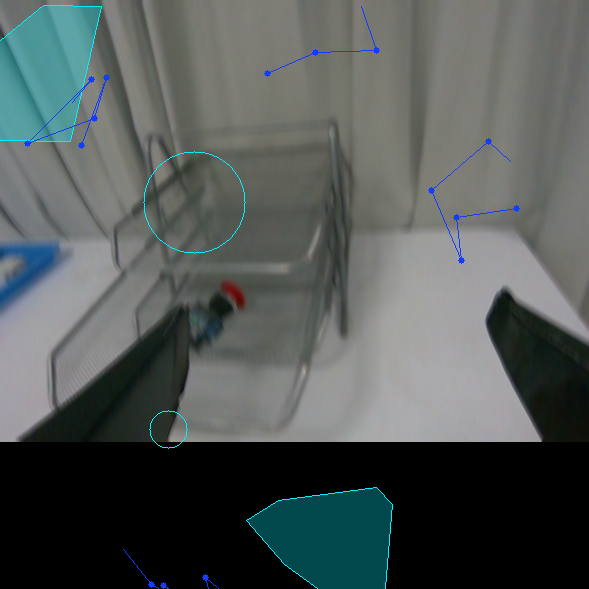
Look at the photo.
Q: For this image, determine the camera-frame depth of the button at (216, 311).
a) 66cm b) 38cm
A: b) 38cm
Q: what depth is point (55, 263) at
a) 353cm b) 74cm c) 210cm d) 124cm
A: b) 74cm
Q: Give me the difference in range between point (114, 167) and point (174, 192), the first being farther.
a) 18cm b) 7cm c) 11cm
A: c) 11cm
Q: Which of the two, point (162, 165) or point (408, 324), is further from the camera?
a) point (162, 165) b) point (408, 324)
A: a) point (162, 165)
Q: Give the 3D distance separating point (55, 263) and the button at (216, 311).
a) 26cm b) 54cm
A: b) 54cm
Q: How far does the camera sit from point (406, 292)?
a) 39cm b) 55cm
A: b) 55cm
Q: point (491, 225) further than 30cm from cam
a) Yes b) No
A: a) Yes
